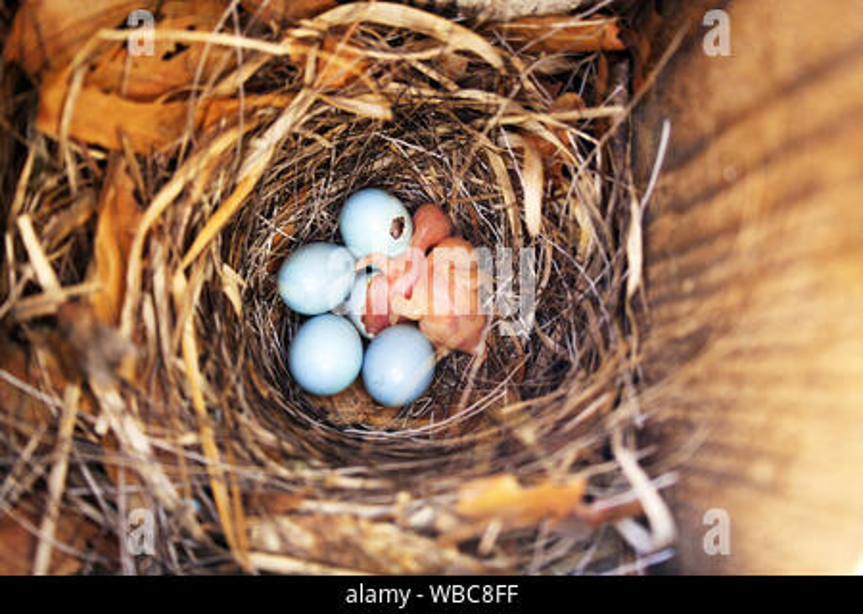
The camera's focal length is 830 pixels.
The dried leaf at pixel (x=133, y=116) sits 0.173 metres from the camera.
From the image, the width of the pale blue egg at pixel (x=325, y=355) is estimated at 0.018 metres.
